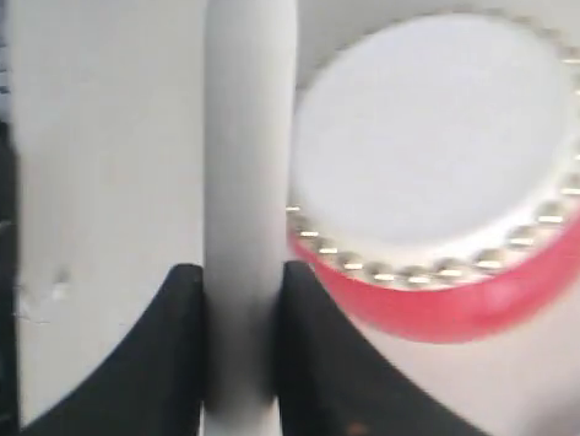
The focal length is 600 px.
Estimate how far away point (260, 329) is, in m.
0.10
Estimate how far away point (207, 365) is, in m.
0.11
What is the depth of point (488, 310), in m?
0.23
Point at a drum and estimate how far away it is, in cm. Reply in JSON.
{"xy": [453, 194], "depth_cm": 21.5}
